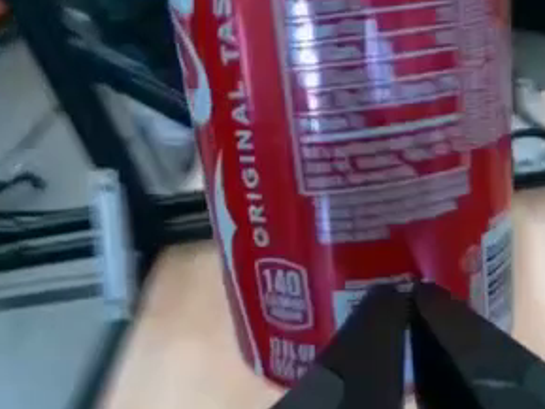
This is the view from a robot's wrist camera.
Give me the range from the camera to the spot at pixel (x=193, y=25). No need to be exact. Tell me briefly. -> Estimated at 11 centimetres.
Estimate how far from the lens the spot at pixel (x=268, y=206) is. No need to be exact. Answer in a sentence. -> I'd say 12 centimetres.
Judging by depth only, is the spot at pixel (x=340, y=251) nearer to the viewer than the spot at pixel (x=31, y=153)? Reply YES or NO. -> YES.
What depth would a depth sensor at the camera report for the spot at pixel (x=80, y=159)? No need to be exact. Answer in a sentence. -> The spot at pixel (x=80, y=159) sits about 300 centimetres away.
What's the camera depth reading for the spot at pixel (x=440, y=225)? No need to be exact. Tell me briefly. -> Looks like 11 centimetres.
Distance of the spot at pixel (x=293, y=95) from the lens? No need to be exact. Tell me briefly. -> 11 centimetres.
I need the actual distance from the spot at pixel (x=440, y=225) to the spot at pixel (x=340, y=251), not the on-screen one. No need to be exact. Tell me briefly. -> roughly 2 centimetres
